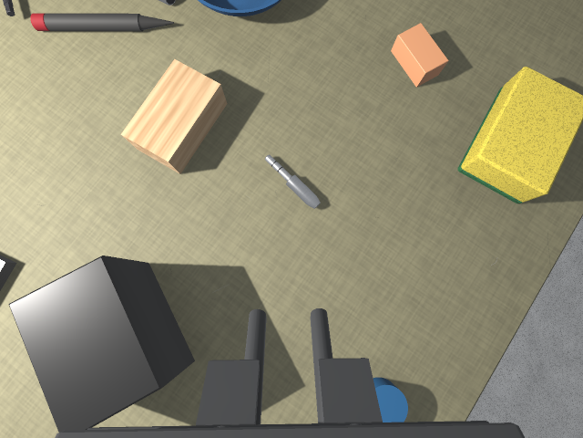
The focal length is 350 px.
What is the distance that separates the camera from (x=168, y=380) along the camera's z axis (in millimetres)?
226

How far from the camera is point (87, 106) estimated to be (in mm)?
330

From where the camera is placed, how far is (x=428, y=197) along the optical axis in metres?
0.318

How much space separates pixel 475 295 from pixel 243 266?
7.88 inches

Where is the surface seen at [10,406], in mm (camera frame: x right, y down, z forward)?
(-224, 149, 282)

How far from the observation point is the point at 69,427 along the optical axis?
208 mm

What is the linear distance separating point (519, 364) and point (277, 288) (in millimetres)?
1059

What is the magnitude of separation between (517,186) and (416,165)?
0.269 feet

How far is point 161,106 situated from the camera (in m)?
0.295

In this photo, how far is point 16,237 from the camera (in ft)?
1.007

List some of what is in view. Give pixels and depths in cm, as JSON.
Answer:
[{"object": "cylinder", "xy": [391, 401], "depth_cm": 26.5}, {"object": "plug", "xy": [295, 183], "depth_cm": 30.7}, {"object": "sponge", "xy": [524, 137], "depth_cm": 28.9}, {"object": "marker", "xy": [95, 22], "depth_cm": 33.1}, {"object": "block", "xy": [100, 339], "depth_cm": 21.7}]

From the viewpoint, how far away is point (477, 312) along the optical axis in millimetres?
300

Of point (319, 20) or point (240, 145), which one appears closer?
point (240, 145)

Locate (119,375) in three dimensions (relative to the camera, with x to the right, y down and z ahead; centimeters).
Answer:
(-10.3, 9.4, 21.3)

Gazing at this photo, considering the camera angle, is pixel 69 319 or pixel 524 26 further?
pixel 524 26

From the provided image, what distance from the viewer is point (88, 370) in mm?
214

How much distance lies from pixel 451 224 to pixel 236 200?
0.192m

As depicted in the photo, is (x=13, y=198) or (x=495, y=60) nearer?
(x=13, y=198)
